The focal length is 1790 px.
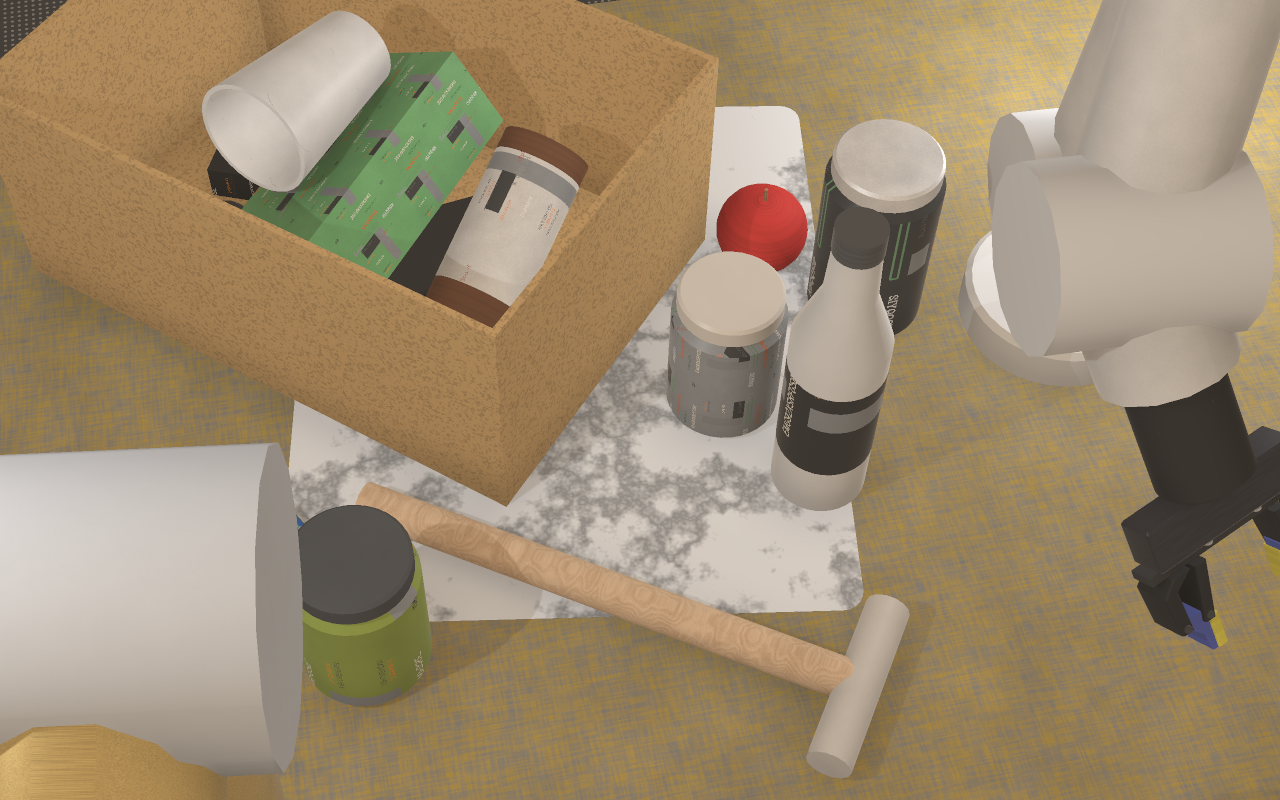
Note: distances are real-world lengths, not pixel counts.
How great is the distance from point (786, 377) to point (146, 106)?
1.679ft

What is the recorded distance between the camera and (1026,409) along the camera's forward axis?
117.4 cm

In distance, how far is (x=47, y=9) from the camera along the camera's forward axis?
2.406 m

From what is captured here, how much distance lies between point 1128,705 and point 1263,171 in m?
0.466

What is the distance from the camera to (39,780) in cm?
50.3

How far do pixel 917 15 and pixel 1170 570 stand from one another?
0.611 m

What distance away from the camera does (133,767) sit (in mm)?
509

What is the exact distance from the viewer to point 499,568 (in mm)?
1075

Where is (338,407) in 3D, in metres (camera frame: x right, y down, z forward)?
(-0.192, 0.005, 1.140)

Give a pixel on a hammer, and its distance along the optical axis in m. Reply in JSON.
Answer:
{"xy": [684, 619], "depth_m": 1.047}

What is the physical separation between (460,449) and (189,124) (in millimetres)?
382

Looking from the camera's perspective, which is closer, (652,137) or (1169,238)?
(1169,238)

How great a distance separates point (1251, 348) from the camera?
1.209 m

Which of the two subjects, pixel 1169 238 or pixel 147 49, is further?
pixel 147 49

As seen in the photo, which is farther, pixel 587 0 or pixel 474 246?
pixel 587 0

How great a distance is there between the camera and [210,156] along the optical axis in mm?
1289

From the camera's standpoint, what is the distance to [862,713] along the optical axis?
1013 mm

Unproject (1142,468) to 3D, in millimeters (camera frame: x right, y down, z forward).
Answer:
(322, 44, 1148)
